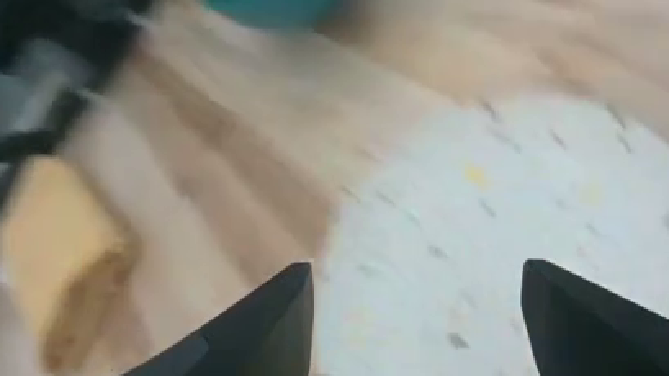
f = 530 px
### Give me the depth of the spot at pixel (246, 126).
approximately 43.5 centimeters

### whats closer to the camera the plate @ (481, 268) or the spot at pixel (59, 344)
the plate @ (481, 268)

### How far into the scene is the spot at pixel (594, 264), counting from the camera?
approximately 22.8 centimeters

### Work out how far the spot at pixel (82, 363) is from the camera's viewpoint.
approximately 45.4 centimeters

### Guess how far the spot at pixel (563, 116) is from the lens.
approximately 26.4 centimeters

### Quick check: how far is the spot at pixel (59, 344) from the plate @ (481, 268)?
approximately 36.1 centimeters

